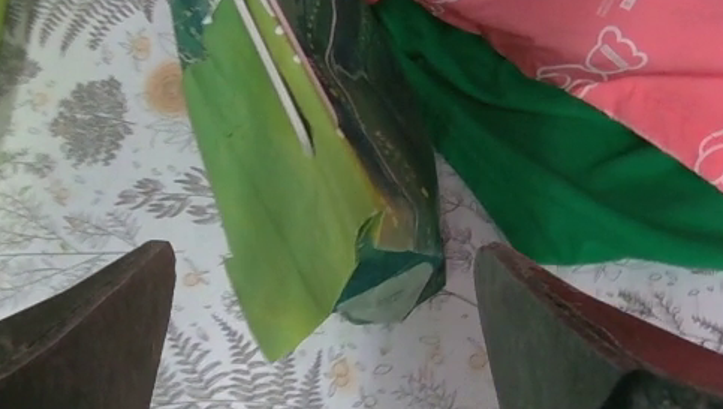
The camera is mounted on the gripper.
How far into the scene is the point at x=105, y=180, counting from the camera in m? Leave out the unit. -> 0.414
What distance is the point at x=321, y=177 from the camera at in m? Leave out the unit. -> 0.207
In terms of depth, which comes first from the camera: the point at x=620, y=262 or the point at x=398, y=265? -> point at x=398, y=265
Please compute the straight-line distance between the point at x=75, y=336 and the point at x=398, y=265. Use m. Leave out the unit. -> 0.186
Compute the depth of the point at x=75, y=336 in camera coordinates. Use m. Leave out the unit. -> 0.092
